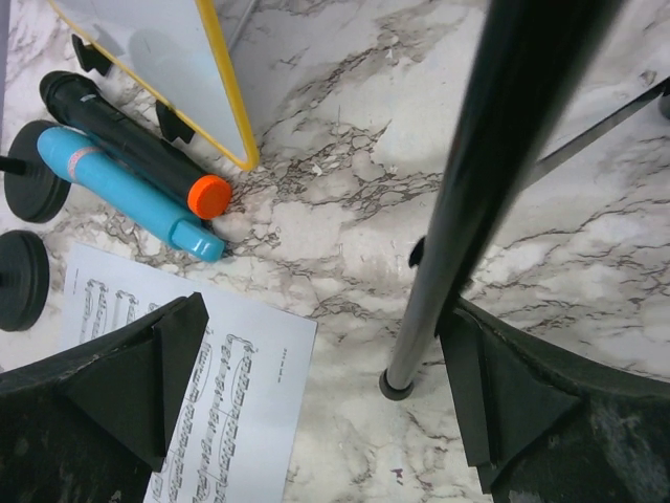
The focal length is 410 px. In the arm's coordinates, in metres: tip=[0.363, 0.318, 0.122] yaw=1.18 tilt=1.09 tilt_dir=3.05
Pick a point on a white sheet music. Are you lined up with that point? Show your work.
White sheet music: pixel (231, 445)
Where the gripper would land if it went straight down: (418, 308)
Offset right in the picture ≈ -0.146 m
Offset up in the picture ≈ -0.096 m
Picture right, in the arm's axes = (cos(yaw), sin(yaw)) = (cos(1.18), sin(1.18)) = (0.381, 0.925)
Picture up, in the arm's axes = (-sin(yaw), cos(yaw)) = (-0.925, 0.381)
Move = offset right * picture right + offset up * picture up = -0.146 * (0.381, 0.925) + (-0.096) * (-0.925, 0.381) = (0.033, -0.172) m
New position = tip + move = (0.363, 0.318) + (0.033, -0.172) = (0.396, 0.146) m
Length of the move = sqrt(0.033^2 + (-0.172)^2) = 0.175 m
Lined up (within 0.02 m)? 0.175 >= 0.02, so no
